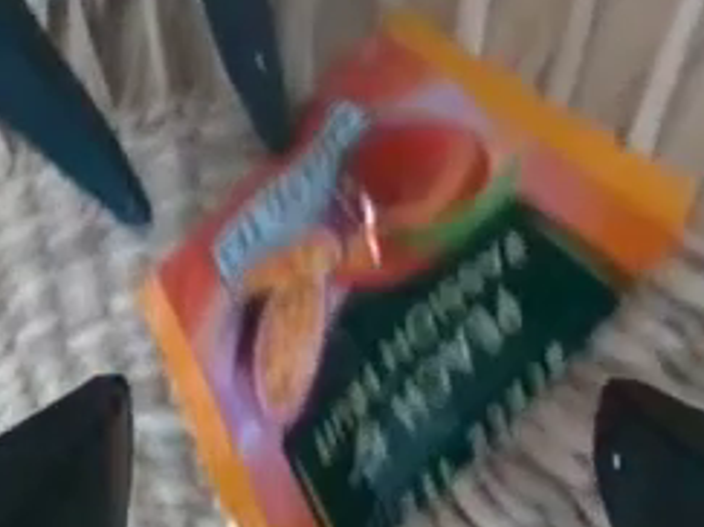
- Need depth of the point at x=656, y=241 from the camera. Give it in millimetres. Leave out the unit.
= 124
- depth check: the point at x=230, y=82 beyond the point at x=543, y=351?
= yep
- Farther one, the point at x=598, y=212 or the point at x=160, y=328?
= point at x=160, y=328
